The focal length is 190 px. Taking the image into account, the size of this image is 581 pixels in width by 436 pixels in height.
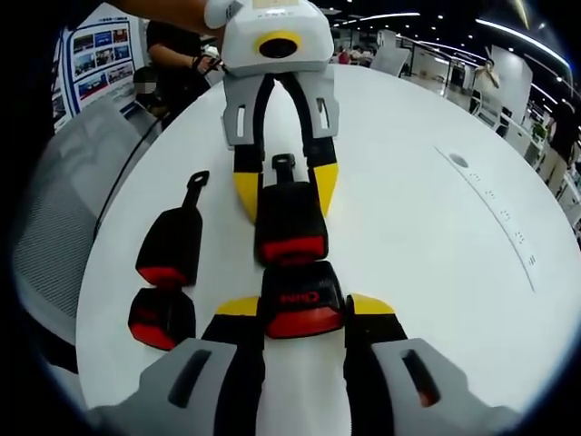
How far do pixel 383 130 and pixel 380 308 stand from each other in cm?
31.2

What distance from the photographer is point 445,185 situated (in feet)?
0.64

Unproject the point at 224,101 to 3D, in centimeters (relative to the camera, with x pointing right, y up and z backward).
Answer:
(-23.1, 35.5, -50.9)

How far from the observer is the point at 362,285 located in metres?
0.13

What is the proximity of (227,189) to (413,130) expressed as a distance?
0.36 metres

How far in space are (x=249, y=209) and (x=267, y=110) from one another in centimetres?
32.2

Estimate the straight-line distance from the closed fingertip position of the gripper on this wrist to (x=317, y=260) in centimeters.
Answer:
3.1

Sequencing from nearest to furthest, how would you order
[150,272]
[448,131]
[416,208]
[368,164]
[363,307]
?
[363,307]
[150,272]
[416,208]
[368,164]
[448,131]

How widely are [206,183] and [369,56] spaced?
5.42 metres

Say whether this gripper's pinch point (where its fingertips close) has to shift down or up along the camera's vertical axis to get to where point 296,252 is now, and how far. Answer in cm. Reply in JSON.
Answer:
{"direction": "up", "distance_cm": 3.4}

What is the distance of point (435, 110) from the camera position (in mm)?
446

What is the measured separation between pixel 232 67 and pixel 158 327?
176mm

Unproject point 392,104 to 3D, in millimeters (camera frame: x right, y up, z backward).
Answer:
(265, 297, -423)

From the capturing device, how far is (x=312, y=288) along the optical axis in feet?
0.34

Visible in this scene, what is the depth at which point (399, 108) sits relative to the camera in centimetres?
40.6

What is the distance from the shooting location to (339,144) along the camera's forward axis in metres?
0.26

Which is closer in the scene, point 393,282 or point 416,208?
point 393,282

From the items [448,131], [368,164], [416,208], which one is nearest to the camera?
[416,208]

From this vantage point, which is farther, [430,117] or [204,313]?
[430,117]

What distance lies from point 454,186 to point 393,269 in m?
0.17

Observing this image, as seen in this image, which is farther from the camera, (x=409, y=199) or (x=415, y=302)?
(x=409, y=199)

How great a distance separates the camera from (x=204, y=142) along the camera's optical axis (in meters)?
0.30

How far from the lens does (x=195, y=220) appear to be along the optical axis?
0.505 ft

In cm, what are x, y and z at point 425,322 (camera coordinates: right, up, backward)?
(9.3, -8.0, -9.9)

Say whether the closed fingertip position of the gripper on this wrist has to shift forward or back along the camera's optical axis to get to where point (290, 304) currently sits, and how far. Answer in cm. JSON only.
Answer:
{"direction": "back", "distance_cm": 2.9}

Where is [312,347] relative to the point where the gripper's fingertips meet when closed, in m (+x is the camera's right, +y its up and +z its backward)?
(0.006, -0.024, 0.026)

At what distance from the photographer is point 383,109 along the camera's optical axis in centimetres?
38.8
